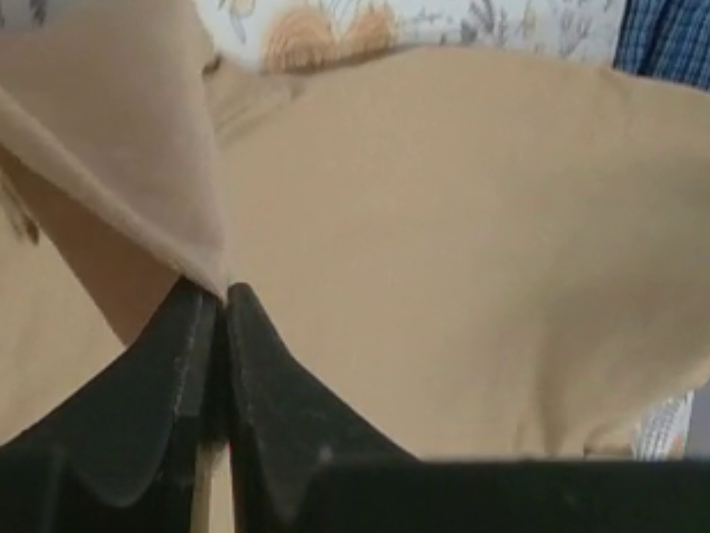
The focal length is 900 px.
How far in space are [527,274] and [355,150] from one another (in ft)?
0.49

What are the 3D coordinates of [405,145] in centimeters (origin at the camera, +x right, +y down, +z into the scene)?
(2.0, -5.0, 37.5)

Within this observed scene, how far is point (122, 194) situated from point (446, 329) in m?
0.30

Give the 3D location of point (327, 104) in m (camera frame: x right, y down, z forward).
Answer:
(-0.010, -0.060, 0.331)

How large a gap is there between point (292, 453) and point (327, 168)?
270 millimetres

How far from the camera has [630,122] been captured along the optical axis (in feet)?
1.49

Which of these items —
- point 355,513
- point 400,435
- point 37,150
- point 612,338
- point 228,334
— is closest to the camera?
point 355,513

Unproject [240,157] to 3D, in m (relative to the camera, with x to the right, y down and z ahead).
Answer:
(-0.039, -0.037, 0.303)

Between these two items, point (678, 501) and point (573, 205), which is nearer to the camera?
point (678, 501)

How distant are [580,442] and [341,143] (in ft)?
0.94

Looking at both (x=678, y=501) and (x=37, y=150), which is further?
(x=37, y=150)

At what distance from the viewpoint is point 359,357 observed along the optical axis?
1.310 feet

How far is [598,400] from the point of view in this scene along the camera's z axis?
534mm

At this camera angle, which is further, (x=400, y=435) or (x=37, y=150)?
(x=400, y=435)

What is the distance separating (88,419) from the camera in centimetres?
8.5

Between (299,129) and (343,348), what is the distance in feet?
0.35

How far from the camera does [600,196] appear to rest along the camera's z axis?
46.3 centimetres

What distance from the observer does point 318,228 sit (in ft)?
1.15

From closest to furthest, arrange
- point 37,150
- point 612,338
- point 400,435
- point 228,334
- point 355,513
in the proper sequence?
point 355,513
point 228,334
point 37,150
point 400,435
point 612,338

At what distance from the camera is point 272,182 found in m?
0.32

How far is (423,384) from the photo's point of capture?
1.464ft

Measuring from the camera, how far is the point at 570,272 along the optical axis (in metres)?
0.48
